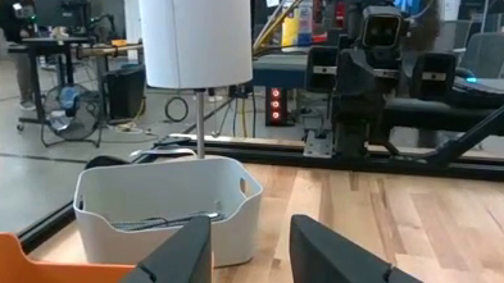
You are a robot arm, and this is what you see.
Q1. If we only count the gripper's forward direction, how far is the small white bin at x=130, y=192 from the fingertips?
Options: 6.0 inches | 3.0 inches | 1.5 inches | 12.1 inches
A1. 12.1 inches

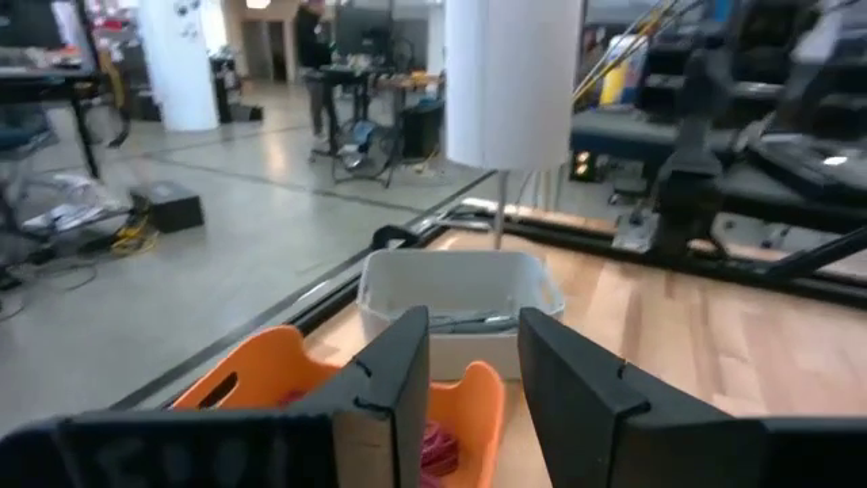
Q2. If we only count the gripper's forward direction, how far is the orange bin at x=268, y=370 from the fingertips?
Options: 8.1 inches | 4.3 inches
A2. 8.1 inches

